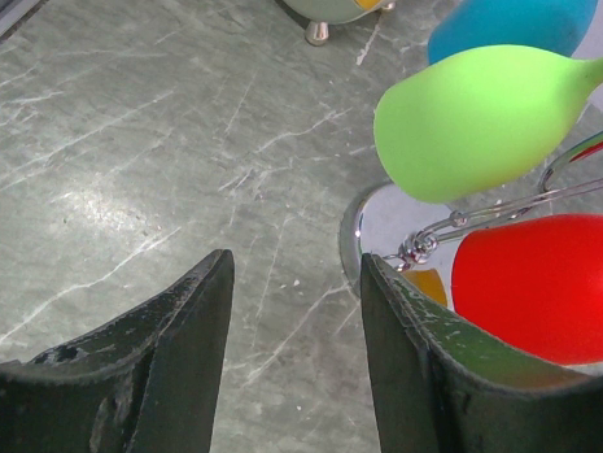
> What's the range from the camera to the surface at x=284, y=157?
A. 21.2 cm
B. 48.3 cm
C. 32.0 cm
B
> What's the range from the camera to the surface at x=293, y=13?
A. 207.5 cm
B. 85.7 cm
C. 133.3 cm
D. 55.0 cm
D
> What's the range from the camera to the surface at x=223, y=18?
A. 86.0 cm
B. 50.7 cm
B
